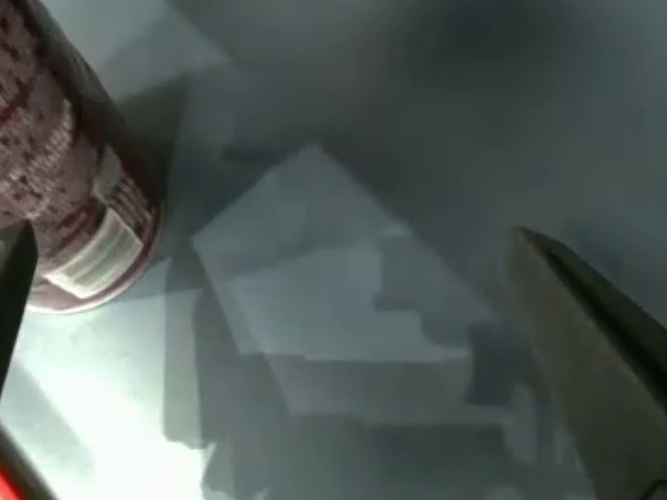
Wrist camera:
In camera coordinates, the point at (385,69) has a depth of twenty-three centimetres.
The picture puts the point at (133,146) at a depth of eighteen centimetres.
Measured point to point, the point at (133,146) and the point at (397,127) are ten centimetres apart.
